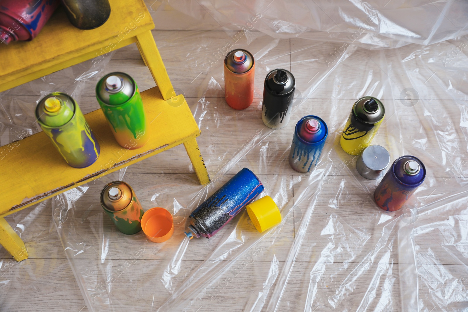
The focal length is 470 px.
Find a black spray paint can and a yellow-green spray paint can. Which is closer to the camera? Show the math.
Black spray paint can: at (278, 98), depth ≈ 97.5 cm
Yellow-green spray paint can: at (67, 129), depth ≈ 76.2 cm
Compare the depths: 76.2 < 97.5
Closer to the camera: yellow-green spray paint can
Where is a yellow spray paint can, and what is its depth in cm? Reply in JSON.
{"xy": [362, 125], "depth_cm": 94.9}
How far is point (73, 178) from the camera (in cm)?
84.7
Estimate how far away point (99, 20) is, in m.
0.754
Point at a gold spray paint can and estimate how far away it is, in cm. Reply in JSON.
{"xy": [239, 78], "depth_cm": 100.0}
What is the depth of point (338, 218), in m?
0.991
